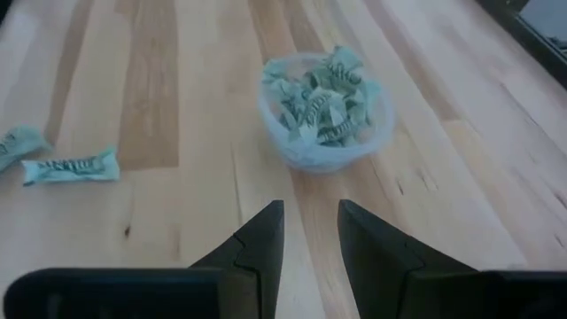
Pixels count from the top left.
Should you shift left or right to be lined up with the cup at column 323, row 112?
Right!
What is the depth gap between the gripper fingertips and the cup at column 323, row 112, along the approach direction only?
101 mm from the fingertips.
